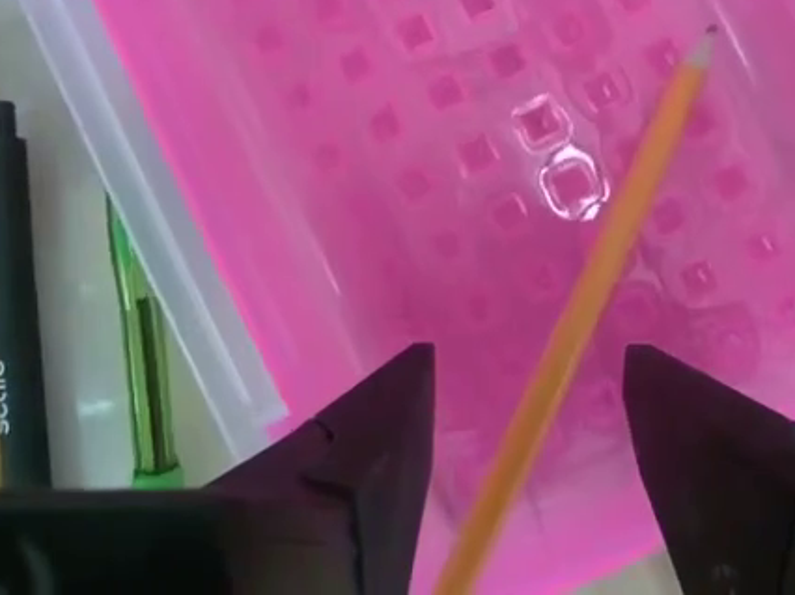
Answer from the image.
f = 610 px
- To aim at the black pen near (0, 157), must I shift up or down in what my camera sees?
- Up
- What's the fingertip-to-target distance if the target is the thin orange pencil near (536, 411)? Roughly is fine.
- 3 cm
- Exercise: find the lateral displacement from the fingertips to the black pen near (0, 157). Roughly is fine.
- Left by 13 cm
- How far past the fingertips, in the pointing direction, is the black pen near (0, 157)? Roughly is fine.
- 5 cm
